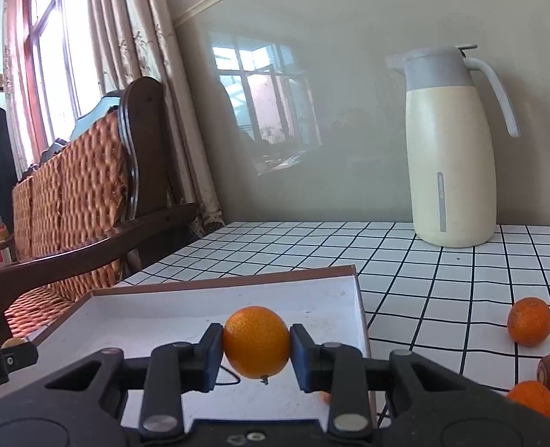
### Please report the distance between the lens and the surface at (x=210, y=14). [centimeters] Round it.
65 cm.

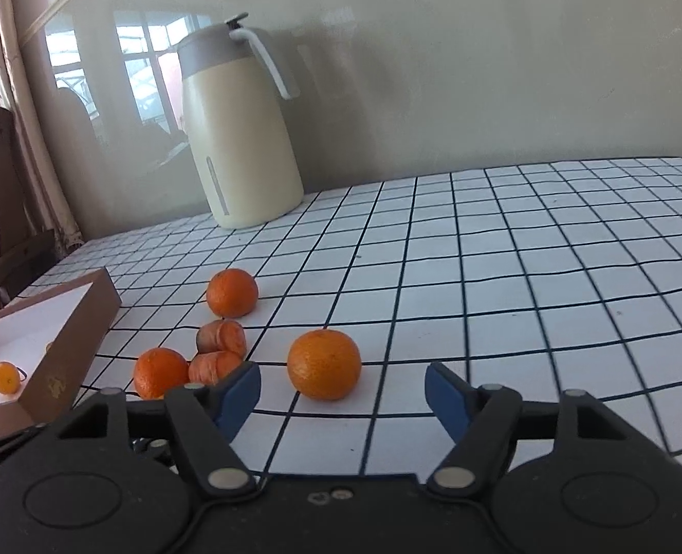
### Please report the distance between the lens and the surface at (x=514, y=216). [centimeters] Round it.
34 cm.

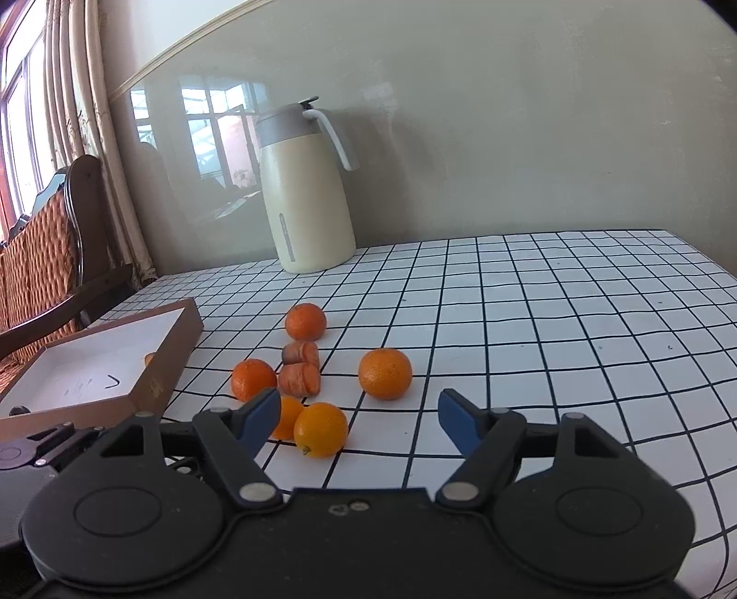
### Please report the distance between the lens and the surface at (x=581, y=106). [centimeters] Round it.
41 cm.

